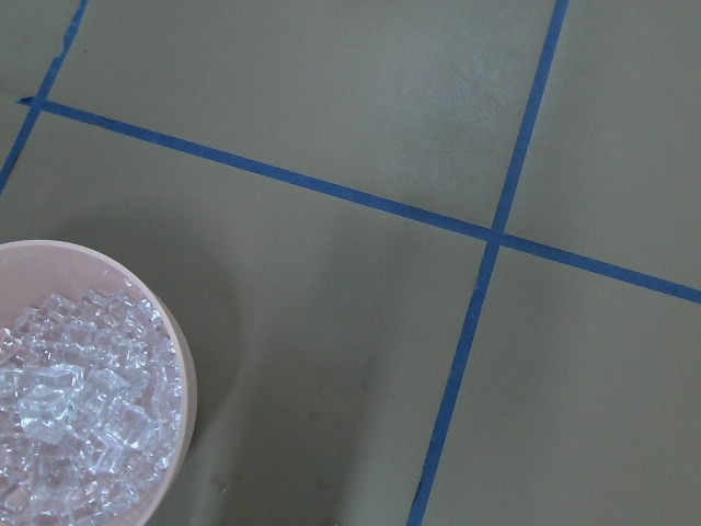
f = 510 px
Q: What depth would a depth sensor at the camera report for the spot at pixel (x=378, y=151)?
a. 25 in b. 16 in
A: b
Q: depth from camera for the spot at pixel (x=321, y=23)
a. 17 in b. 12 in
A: a
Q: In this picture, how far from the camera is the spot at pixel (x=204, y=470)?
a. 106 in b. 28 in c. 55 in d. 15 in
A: d
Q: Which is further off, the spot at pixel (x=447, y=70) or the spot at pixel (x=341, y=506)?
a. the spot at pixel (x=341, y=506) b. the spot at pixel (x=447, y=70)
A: b
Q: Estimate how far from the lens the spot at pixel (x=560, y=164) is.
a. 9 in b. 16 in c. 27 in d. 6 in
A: b
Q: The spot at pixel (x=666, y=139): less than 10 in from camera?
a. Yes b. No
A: b
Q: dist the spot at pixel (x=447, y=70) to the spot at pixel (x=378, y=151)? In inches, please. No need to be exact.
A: 4 in
